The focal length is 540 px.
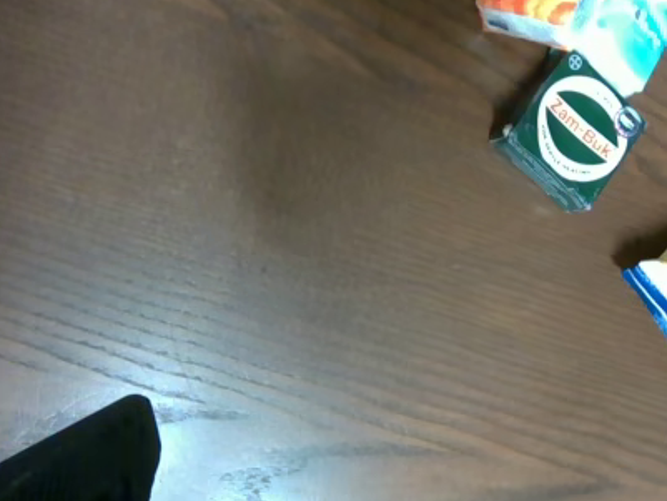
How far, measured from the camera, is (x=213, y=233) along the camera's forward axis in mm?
270

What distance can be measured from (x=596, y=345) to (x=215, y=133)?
24.0 centimetres

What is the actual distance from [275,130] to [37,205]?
11.1 centimetres

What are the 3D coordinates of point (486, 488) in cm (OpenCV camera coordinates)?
(8.5, 13.2, 29.4)

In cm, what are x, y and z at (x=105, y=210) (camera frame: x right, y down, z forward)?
(-10.3, -1.9, 26.4)

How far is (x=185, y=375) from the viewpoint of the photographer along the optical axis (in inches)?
10.67

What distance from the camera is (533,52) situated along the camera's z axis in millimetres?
289

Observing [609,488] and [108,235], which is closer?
[108,235]

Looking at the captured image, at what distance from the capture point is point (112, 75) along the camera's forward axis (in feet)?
0.861

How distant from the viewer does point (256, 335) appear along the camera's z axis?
0.275 meters

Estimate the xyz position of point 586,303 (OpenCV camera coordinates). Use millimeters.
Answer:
(147, 31, 298)

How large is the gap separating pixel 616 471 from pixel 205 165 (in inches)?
11.41

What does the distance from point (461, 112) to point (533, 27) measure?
56 millimetres

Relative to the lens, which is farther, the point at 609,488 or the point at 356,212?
the point at 609,488

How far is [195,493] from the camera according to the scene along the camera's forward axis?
0.898 ft

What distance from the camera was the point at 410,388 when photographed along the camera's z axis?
286 millimetres

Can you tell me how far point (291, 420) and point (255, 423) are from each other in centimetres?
1.8

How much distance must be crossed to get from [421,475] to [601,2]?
0.873ft

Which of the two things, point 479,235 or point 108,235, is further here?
point 479,235

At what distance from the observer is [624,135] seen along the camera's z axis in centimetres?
27.0

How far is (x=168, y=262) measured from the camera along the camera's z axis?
268 millimetres
